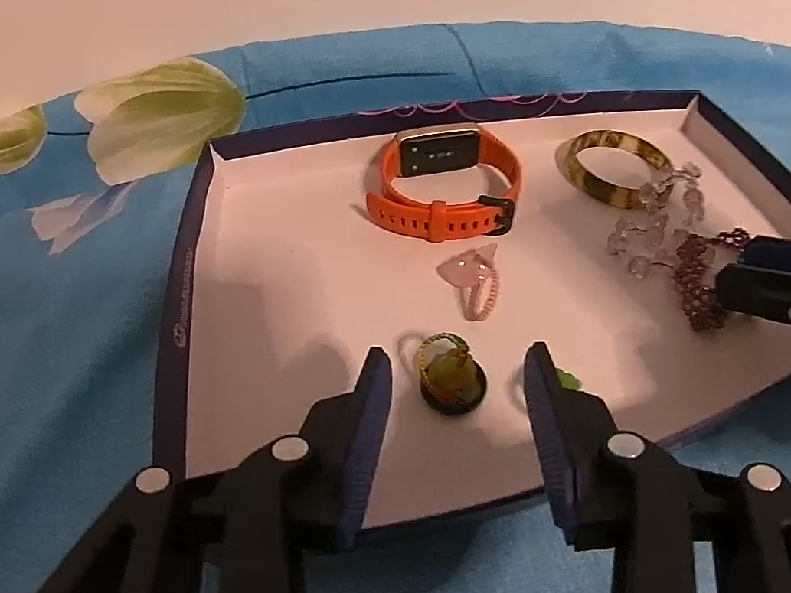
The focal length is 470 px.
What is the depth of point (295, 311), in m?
0.173
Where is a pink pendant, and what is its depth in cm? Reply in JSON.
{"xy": [471, 272], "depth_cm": 19.0}
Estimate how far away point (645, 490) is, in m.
0.064
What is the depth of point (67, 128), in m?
0.234
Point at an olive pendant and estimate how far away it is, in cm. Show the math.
Location: (452, 383)
Edge pixels: (429, 336), (468, 413)
Span in the image = sqrt((468 - 429)^2 + (413 - 336)^2) = 86 px
Physical span: about 2.9 cm
Distance = focal length * physical span / span in the image = 470 * 2.9 / 86 = 15.8 cm
